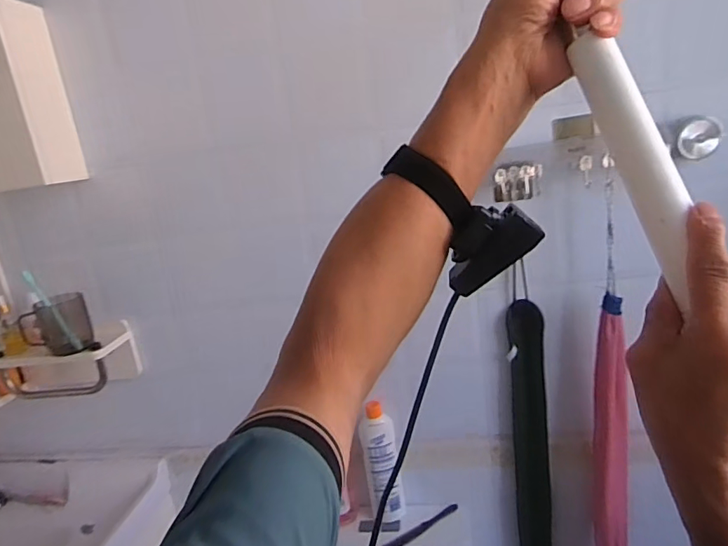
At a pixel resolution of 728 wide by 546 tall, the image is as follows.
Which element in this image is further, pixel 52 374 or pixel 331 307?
pixel 52 374

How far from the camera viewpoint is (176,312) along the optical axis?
1.014 meters

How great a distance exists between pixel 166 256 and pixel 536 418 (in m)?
0.767

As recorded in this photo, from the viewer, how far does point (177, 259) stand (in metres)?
0.987

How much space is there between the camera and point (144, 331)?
3.374 feet

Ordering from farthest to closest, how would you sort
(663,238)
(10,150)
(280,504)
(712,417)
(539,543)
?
(539,543) > (10,150) > (663,238) > (712,417) > (280,504)

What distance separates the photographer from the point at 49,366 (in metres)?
1.036

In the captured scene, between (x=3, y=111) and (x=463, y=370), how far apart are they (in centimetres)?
89.9

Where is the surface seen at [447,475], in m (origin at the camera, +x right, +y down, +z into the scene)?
(0.169, 0.409, 1.018)

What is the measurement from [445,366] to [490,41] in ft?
2.336

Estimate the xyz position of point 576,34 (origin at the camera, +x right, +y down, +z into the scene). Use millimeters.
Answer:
(142, -159, 336)

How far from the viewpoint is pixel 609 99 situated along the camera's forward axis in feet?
1.062

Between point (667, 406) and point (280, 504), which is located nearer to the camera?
point (280, 504)

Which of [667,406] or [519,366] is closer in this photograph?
[667,406]

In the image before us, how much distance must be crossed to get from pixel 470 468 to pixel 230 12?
95.1cm

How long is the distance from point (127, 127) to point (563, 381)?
905mm

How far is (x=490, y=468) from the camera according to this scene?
1006 mm

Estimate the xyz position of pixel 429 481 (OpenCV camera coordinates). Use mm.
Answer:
(132, 419, 1012)

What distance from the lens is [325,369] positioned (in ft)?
1.013

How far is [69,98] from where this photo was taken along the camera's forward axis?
89.3cm

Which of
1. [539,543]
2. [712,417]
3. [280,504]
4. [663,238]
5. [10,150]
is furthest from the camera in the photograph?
[539,543]

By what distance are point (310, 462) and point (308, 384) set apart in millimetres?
56

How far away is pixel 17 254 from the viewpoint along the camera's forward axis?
100.9 centimetres
